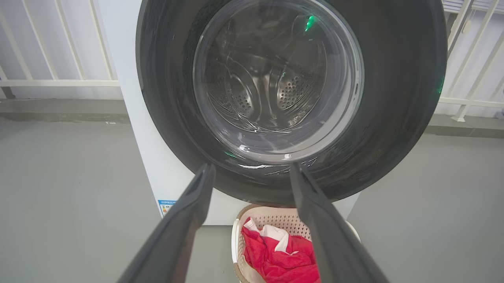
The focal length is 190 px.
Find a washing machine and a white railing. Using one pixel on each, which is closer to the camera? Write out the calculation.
Washing machine: at (270, 83), depth ≈ 43.8 cm
White railing: at (100, 83), depth ≈ 126.5 cm
Comparison: 43.8 < 126.5
Closer: washing machine
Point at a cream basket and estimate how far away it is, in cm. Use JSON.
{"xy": [280, 217], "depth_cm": 60.4}
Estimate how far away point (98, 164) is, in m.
0.937
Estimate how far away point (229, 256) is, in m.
0.585
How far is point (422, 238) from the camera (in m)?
0.677
